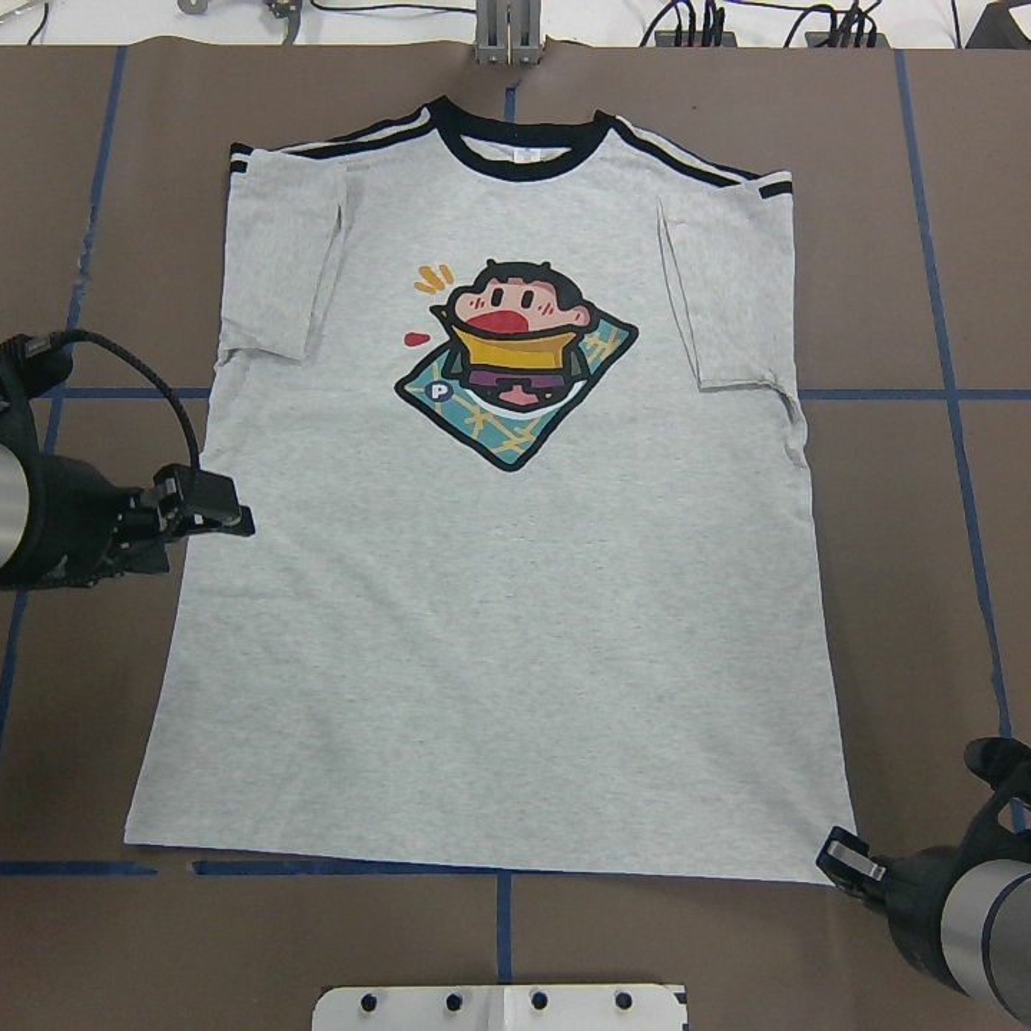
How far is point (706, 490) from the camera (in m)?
0.860
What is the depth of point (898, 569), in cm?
85.2
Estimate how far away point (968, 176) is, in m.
0.987
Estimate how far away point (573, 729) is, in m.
0.792
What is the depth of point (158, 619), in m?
0.823
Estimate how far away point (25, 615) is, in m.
0.821
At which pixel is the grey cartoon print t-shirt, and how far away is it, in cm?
(506, 411), 88.5 cm
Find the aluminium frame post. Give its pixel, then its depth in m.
(507, 30), 0.990 m
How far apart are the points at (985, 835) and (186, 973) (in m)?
0.557
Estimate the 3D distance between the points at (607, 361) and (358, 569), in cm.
29.1
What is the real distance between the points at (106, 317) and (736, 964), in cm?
77.3
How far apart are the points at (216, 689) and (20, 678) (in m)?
0.158
